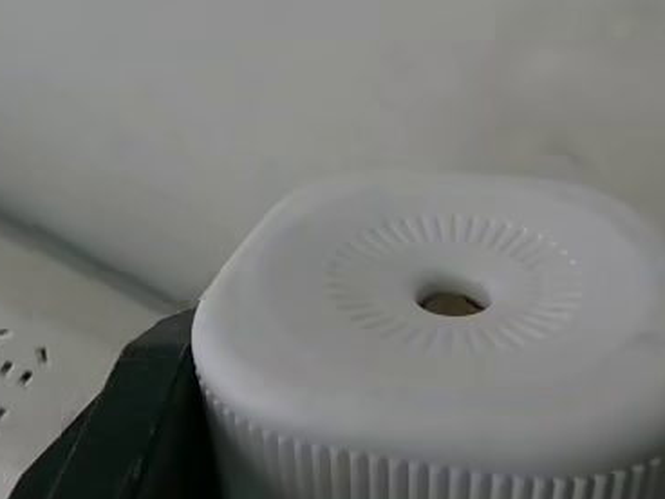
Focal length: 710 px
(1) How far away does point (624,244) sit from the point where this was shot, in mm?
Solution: ~84 millimeters
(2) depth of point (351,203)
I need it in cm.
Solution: ~9.9 centimeters
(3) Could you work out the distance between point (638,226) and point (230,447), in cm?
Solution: ~5.8 centimeters
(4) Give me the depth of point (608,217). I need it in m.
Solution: ~0.091 meters
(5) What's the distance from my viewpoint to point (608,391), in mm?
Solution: ~63 millimeters
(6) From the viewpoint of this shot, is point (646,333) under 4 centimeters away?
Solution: No
